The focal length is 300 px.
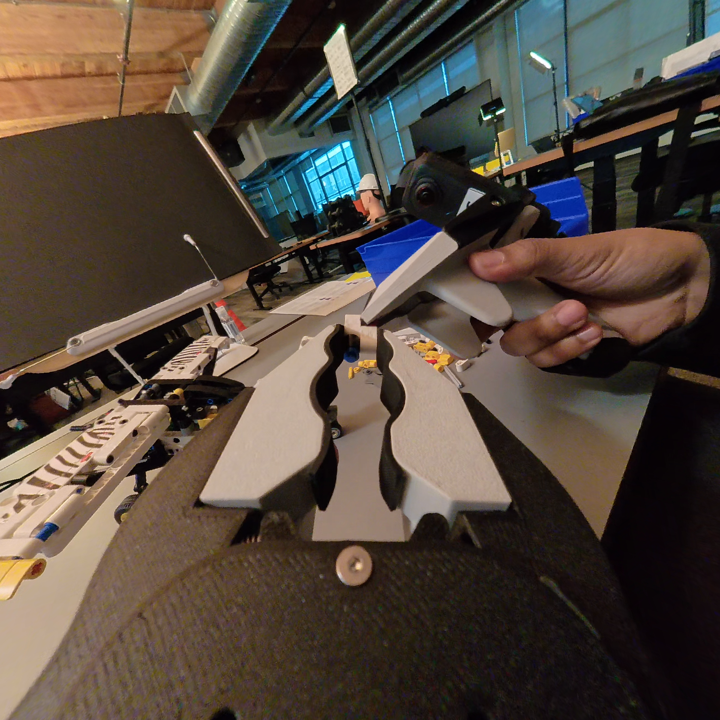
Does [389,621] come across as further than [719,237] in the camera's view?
No

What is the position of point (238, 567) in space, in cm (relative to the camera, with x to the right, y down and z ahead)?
(-2.0, 3.4, 5.0)

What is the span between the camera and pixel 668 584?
0.122 metres

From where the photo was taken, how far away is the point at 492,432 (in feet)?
0.263

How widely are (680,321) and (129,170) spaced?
664 millimetres

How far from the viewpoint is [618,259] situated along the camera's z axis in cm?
16.1

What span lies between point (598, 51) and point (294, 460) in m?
7.081

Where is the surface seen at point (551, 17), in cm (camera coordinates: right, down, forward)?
(285.7, -511.7, 451.7)

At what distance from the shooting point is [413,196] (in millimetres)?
247

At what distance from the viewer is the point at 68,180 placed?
0.426m

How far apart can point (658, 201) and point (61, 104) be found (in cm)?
612.7

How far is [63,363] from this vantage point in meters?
0.394

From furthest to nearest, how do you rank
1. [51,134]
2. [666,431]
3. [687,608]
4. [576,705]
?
[51,134], [666,431], [687,608], [576,705]

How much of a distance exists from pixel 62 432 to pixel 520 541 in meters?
0.755

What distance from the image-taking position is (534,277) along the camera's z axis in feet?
0.556

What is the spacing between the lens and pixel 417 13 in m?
4.071

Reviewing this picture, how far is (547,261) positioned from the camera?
0.161m

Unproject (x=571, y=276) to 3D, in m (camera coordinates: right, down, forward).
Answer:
(0.116, -0.046, 0.166)

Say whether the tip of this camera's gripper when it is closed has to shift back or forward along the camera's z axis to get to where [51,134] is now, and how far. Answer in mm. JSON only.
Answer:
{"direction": "forward", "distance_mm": 275}

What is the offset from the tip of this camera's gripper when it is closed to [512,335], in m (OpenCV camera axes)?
(0.096, -0.001, 0.037)

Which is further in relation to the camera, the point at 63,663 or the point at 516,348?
the point at 516,348

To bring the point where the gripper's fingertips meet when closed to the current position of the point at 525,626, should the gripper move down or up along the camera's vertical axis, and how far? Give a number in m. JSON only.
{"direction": "down", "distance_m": 0.053}

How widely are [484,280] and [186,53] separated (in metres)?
5.484

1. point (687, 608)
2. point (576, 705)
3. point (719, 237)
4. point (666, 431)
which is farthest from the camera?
point (666, 431)

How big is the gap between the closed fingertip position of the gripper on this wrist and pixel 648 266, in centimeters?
15.5

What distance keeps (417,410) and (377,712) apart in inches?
2.34

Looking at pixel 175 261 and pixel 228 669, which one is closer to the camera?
pixel 228 669
